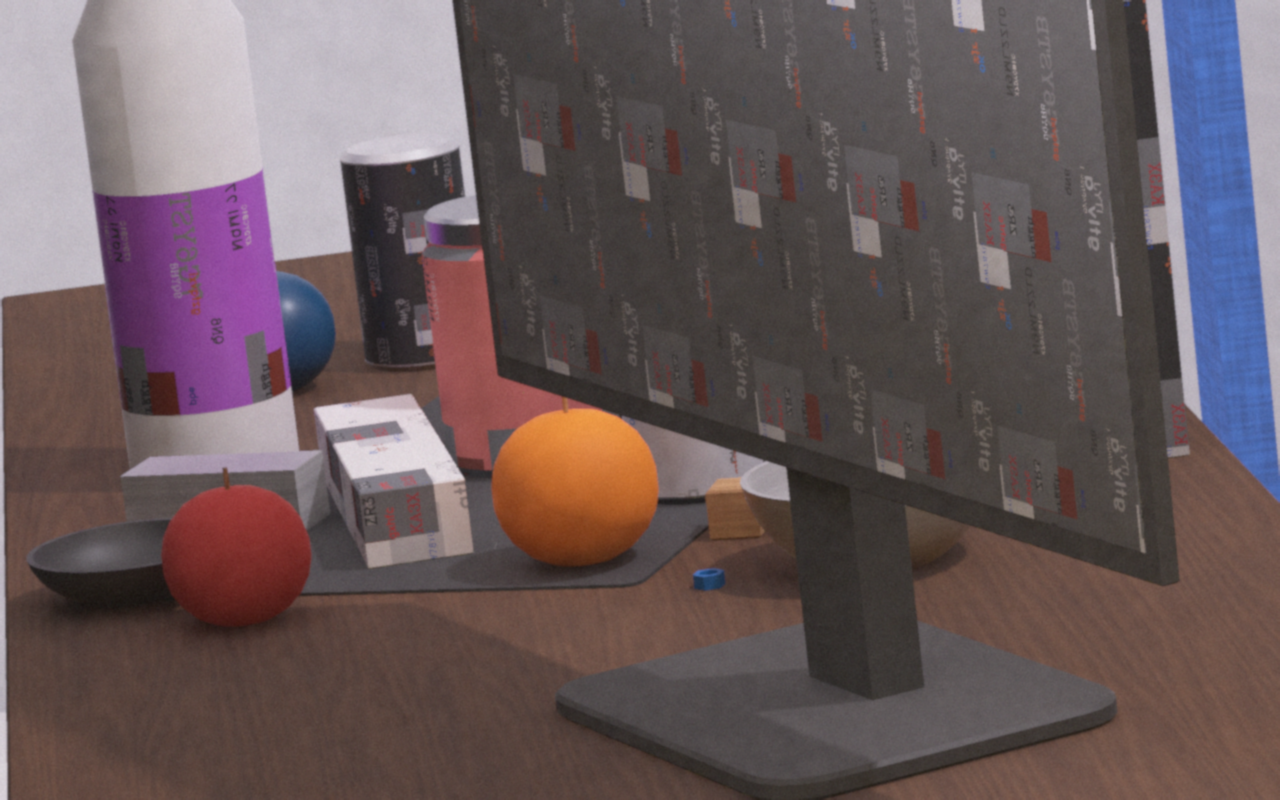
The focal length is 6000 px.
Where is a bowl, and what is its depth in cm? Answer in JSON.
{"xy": [105, 564], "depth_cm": 288.9}
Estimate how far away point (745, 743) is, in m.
2.46
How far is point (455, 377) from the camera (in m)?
3.00
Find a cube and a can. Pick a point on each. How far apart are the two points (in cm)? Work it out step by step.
Cube: pixel (730, 512), depth ~ 283.5 cm
Can: pixel (396, 239), depth ~ 327.7 cm
Difference across the image ~ 22.5 cm
Depth difference = 327.7 - 283.5 = 44.2 cm
Distance = sqrt(difference across the image**2 + depth difference**2) = sqrt(22.5**2 + 44.2**2) = 49.6 cm
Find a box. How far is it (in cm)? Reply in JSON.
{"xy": [393, 481], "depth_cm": 286.4}
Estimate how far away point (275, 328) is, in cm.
308.1
